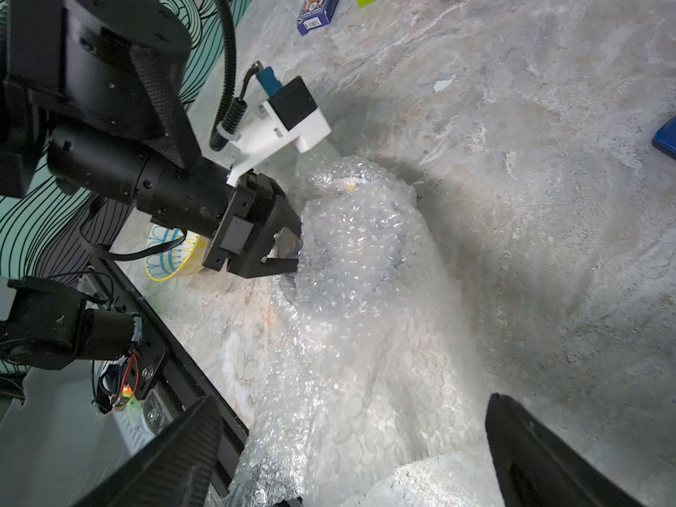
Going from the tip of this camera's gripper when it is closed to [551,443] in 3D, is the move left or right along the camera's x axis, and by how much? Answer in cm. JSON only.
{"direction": "right", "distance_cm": 5.0}

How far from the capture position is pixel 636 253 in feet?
0.61

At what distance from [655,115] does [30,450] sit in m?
0.89

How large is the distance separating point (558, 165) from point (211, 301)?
399mm

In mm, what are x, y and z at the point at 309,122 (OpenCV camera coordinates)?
(-22, -94, 219)

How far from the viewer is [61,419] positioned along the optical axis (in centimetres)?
46.2

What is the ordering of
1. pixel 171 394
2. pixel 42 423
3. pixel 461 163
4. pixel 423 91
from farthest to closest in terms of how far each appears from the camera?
pixel 42 423, pixel 171 394, pixel 423 91, pixel 461 163

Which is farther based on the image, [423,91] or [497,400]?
[423,91]

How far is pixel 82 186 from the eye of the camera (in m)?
0.20

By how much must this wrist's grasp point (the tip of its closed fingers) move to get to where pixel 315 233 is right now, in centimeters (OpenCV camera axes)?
(-2.2, -6.6, 15.2)

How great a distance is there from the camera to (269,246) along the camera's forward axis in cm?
23.3

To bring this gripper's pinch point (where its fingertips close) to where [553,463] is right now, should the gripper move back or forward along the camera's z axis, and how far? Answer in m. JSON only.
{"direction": "back", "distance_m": 0.032}

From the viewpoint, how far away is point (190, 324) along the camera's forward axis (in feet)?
1.26

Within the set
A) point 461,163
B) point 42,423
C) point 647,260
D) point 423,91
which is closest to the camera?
point 647,260

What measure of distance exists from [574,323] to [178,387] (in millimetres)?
409

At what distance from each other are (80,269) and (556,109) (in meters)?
0.85

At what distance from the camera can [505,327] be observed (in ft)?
0.69

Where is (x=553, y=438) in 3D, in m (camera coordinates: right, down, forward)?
(0.055, 0.044, 0.071)

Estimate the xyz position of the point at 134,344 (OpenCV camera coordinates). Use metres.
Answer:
(-0.285, 0.118, 0.406)

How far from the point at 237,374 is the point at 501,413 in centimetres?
29.5

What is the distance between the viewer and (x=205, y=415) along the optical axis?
91 mm

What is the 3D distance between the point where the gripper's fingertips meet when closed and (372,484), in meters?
0.16

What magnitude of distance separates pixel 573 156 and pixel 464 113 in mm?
105

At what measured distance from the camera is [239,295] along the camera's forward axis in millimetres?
356

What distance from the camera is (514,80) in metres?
0.27

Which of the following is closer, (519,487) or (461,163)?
(519,487)

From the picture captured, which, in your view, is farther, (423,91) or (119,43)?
(423,91)
